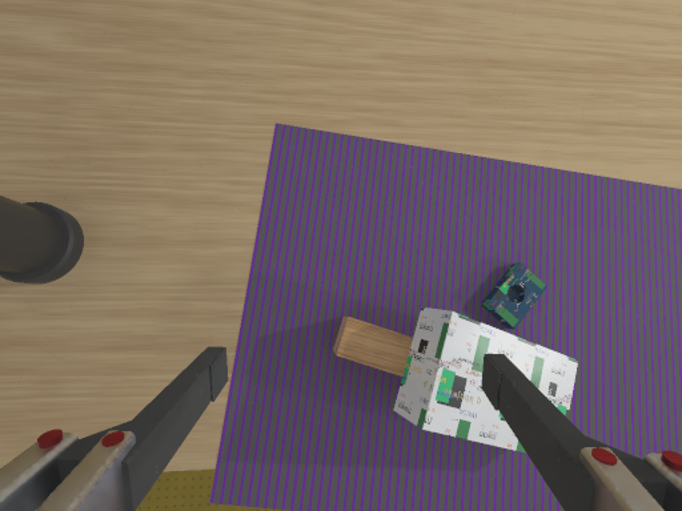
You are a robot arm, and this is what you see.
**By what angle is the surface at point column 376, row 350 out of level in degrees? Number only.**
0

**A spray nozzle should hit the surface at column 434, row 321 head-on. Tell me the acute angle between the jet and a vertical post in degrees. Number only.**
71

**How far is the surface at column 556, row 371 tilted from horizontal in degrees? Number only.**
19

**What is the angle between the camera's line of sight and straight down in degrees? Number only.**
11

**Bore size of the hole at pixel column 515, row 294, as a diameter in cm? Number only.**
2.2

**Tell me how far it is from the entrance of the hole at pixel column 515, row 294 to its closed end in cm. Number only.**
1.0

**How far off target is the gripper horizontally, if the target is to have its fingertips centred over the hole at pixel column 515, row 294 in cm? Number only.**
23.3

